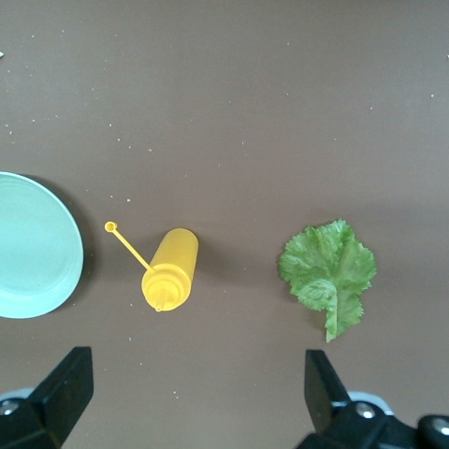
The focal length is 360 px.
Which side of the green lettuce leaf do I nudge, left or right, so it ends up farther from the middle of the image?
Left.
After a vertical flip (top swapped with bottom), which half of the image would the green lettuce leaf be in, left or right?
Right.
